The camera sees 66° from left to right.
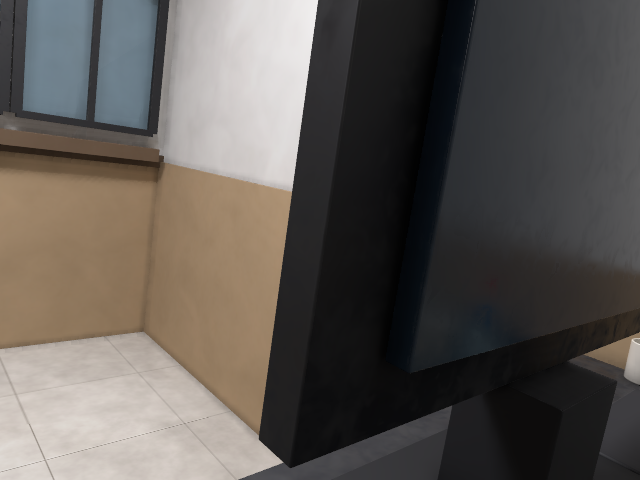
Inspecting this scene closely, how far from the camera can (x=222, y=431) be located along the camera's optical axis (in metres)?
2.341

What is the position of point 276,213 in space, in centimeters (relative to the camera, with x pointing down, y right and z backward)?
(-12.2, -20.0, -225.0)

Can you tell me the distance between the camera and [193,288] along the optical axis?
9.353 ft

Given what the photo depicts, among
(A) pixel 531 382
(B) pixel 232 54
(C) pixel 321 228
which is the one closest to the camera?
(C) pixel 321 228

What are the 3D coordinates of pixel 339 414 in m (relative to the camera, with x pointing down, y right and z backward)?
(0.126, 0.014, -0.353)

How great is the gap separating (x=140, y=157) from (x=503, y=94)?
2952 mm

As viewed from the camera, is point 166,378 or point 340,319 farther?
point 166,378

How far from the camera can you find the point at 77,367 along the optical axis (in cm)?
275.5

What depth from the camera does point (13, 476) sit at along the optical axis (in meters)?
1.847

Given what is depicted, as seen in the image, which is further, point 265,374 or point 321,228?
point 265,374

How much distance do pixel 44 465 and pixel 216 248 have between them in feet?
4.038

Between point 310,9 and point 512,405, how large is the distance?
1982 mm

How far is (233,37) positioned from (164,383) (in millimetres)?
1914

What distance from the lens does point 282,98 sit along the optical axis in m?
2.252

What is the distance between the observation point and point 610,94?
46.7 cm

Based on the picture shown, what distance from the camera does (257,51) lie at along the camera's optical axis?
2.405 meters

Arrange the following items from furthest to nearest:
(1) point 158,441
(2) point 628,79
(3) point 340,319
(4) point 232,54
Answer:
(4) point 232,54 > (1) point 158,441 > (2) point 628,79 > (3) point 340,319

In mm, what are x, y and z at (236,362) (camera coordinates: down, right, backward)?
(626, -427, -2500)

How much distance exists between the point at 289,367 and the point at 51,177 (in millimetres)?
2954

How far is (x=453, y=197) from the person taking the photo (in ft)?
1.092

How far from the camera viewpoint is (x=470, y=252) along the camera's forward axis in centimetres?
36.2

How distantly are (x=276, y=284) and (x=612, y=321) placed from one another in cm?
165.1

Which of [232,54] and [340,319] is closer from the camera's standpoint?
[340,319]
